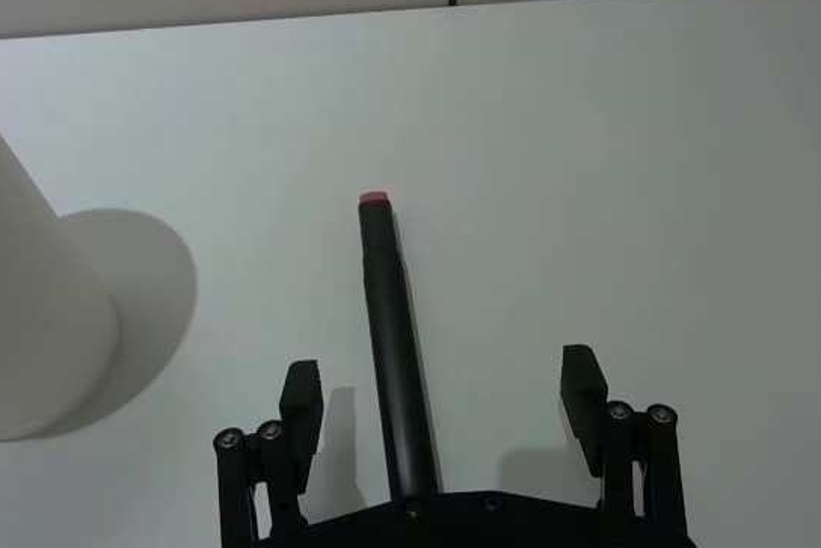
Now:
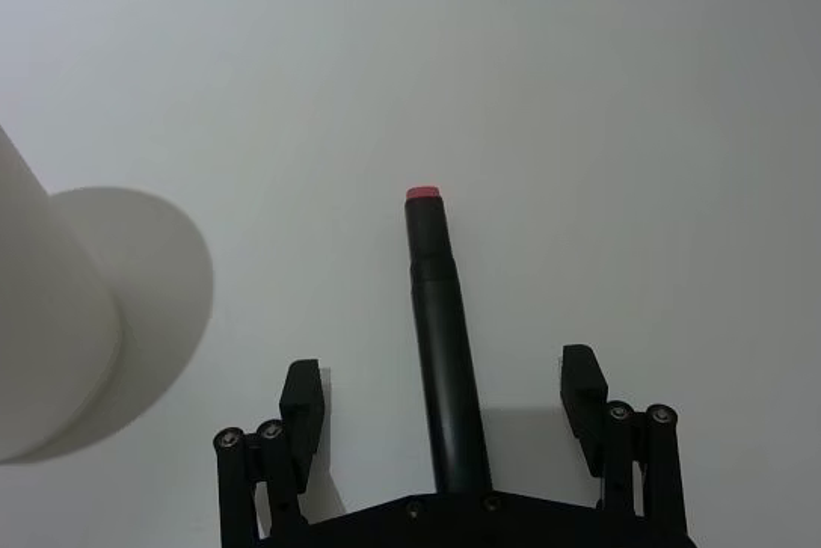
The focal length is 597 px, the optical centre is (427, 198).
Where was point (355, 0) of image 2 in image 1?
[317, 35]
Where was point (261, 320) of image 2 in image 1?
[237, 315]
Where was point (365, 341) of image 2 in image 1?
[327, 328]
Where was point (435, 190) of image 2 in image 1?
[384, 195]
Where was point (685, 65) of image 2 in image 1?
[611, 74]
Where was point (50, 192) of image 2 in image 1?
[57, 214]
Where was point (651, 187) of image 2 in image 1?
[578, 183]
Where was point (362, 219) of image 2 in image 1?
[325, 225]
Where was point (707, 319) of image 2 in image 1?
[627, 293]
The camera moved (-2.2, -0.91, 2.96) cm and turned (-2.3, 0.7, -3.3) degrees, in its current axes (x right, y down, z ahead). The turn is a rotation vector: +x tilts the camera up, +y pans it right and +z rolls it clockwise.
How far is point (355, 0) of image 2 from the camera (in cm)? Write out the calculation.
In image 1: (317, 35)
Lens distortion: small
With the camera's turn undone = (317, 35) rotated by (2.3, -0.7, 3.3) degrees = (318, 2)
Parallax in x = 318 - 355 = -37 px
Pixels from centre = 318 - 427 = -109 px
Depth = (focal length * move right - pixels from centre * move ahead) / parallax = (597 * (-2.2) - (-109) * 2.96) / (-37) = (-1313.4 - (-322.64)) / (-37) = -990.76 / (-37) = 26.8 cm
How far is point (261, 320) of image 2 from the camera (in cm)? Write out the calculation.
In image 1: (237, 315)
Lens distortion: small
With the camera's turn undone = (237, 315) rotated by (2.3, -0.7, 3.3) degrees = (225, 279)
Parallax in y = 279 - 320 = -41 px
Pixels from centre = 279 - 198 = 81 px
Depth = (focal length * move down - pixels from centre * move ahead) / parallax = (597 * (-0.91) - 81 * 2.96) / (-41) = (-543.27 - 239.76) / (-41) = -783.03 / (-41) = 19.1 cm
